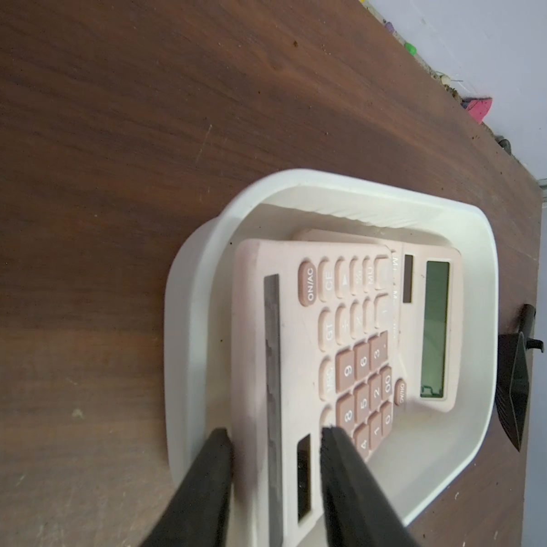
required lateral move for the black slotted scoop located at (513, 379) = Right
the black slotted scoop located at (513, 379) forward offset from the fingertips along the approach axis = 229 millimeters
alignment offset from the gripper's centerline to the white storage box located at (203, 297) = Left: 20 millimeters and up: 40 millimeters
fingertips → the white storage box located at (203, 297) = 48 millimeters
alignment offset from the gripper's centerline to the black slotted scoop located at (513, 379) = Right: 309 millimeters and down: 206 millimeters
